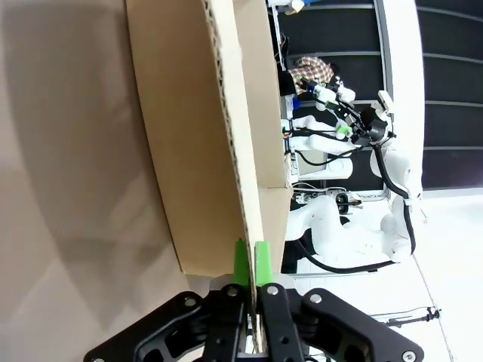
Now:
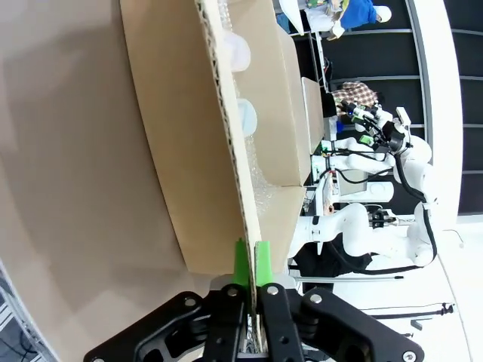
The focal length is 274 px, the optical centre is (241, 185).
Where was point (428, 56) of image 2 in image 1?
[390, 33]
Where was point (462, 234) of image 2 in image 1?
[425, 211]
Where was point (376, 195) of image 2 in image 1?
[335, 172]
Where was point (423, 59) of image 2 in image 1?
[384, 35]
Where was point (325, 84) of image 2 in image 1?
[281, 60]
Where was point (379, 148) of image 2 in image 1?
[359, 139]
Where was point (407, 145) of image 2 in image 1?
[390, 135]
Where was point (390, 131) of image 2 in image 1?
[371, 119]
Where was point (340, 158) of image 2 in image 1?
[300, 139]
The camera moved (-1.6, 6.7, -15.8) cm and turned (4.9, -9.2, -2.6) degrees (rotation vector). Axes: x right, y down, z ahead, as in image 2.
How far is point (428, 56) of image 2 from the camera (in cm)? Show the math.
Match in image 1: (390, 33)
Lens distortion: too large to triangulate
Estimated depth ~ 333.0 cm
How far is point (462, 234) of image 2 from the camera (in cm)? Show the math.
Match in image 1: (425, 211)
Lens distortion: too large to triangulate
Estimated depth ~ 363.2 cm
